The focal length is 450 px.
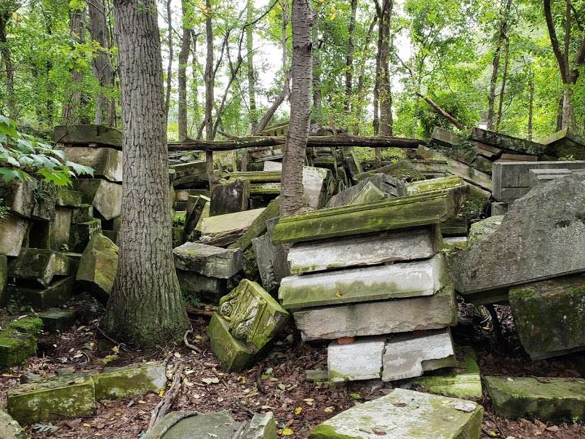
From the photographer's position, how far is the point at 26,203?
4.84 metres

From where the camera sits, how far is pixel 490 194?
23.2 ft

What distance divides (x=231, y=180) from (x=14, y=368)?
12.9ft

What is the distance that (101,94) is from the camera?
875cm

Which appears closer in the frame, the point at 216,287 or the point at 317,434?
the point at 317,434

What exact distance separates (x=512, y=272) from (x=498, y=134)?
501 cm

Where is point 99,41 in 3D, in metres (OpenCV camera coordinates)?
(-4.28, -3.95, 9.97)

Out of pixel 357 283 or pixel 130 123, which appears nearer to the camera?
pixel 357 283

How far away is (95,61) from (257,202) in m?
5.86

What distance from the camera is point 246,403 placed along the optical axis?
3624 millimetres

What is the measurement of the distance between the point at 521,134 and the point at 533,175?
15.2 meters

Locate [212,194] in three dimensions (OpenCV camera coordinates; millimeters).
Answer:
(-1232, -394, 6948)

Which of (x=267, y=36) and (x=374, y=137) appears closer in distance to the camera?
(x=374, y=137)

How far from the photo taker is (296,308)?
12.5 ft

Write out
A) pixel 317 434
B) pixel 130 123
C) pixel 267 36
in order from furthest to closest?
pixel 267 36, pixel 130 123, pixel 317 434

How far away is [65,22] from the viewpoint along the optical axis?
1056 centimetres

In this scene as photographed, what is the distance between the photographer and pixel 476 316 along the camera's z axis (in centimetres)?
479

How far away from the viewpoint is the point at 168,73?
1387 centimetres

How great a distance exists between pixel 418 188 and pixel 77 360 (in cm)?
433

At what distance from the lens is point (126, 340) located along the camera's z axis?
4.56 m

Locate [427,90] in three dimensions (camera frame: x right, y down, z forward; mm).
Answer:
(3728, -3557, 12360)

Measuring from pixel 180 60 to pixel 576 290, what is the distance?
505 inches

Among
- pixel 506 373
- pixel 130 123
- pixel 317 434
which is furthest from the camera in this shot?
pixel 130 123
